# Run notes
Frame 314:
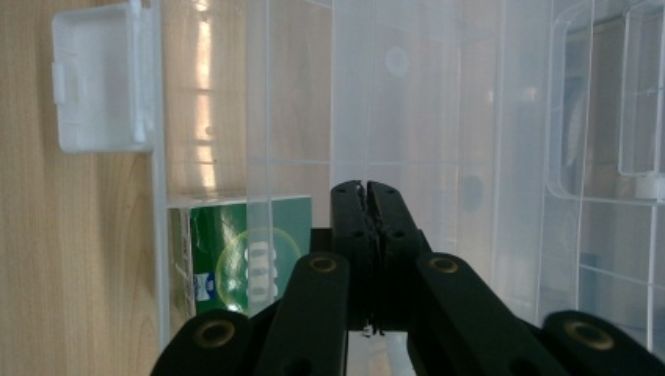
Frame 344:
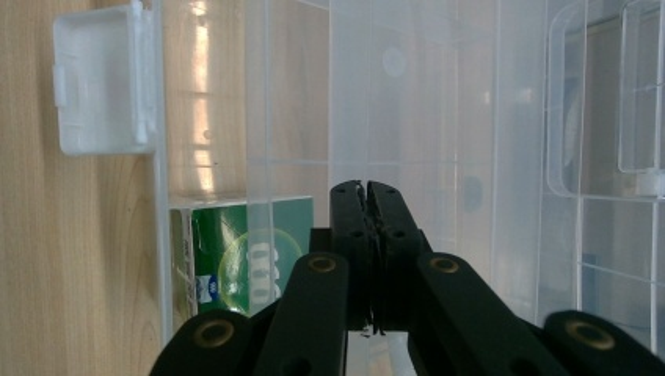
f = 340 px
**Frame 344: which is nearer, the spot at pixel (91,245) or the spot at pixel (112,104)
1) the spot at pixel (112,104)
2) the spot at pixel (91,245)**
1)

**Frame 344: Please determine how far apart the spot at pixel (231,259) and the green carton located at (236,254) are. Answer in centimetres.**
0.4 centimetres.

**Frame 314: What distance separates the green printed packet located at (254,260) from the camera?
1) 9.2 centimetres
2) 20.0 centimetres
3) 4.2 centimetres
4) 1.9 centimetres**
2)

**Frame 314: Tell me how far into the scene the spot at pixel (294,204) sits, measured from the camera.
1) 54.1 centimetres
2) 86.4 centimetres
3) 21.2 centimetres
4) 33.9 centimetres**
3)

